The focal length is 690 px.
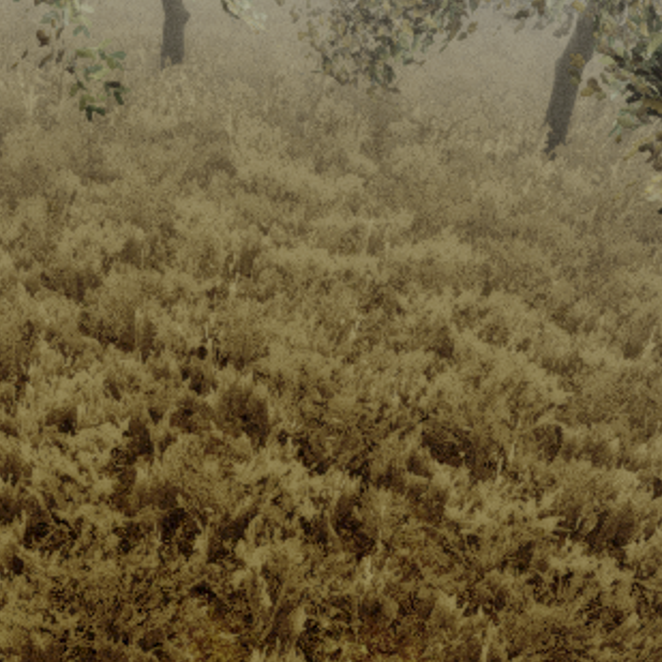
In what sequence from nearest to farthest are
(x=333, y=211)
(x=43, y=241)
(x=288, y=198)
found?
(x=43, y=241), (x=333, y=211), (x=288, y=198)

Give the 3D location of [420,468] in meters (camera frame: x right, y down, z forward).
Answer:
(0.61, 0.96, 4.70)

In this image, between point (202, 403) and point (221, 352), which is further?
point (221, 352)

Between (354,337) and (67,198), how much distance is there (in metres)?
3.86

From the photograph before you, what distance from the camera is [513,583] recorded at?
392 centimetres

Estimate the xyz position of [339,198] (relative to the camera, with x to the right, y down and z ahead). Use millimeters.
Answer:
(71, -1515, 8276)

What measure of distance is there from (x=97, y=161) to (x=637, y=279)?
6225 millimetres

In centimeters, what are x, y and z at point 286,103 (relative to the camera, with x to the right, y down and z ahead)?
(-68, -318, 1018)

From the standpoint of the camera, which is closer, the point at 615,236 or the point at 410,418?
the point at 410,418

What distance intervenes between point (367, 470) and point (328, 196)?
391 centimetres

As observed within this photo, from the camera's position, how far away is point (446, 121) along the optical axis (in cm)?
1058

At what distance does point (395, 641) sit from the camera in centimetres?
362

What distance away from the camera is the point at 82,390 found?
14.6 ft

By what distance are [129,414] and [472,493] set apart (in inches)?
89.6

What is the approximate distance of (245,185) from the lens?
27.5ft

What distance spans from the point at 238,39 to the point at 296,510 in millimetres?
13090

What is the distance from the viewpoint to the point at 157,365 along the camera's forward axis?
16.5 feet

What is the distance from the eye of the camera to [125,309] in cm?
546

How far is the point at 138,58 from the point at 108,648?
34.8ft

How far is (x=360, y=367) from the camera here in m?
5.26

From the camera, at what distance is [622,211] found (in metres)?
8.74

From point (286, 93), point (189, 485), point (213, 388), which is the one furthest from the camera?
point (286, 93)

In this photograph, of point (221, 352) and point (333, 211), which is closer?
point (221, 352)
